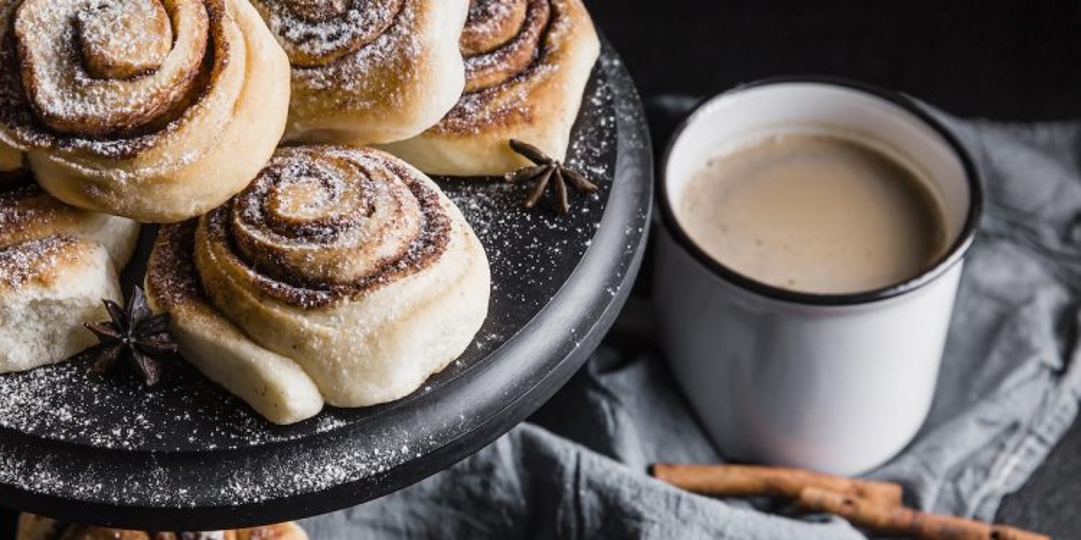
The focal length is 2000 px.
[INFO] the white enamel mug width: 89 mm
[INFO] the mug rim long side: 92 mm
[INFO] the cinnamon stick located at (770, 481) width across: 9 mm
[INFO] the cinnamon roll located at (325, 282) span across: 75 mm
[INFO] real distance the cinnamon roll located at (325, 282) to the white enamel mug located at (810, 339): 181 mm
